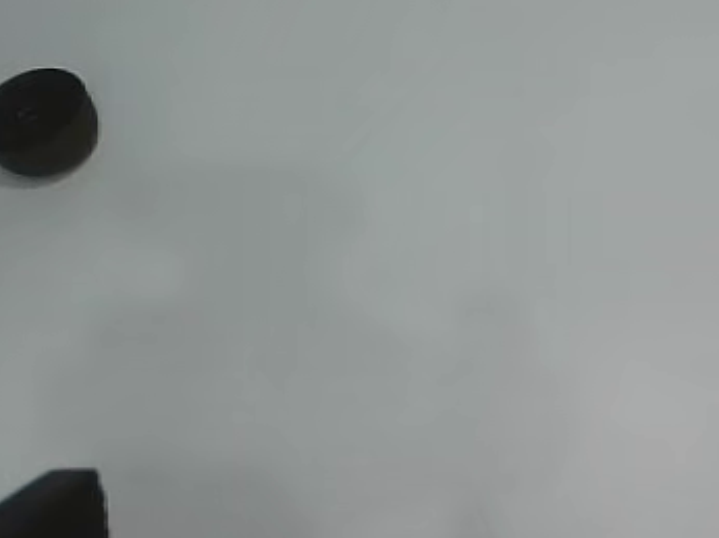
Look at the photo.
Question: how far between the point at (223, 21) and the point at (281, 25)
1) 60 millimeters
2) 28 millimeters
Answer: 2)

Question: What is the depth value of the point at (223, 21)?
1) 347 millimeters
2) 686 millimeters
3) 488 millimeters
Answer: 3)

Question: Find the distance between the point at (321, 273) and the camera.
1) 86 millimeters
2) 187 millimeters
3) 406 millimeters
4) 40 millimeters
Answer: 3)

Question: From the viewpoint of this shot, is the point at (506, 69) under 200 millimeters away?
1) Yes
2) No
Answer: 2)

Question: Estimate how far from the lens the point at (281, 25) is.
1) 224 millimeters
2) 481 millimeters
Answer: 2)

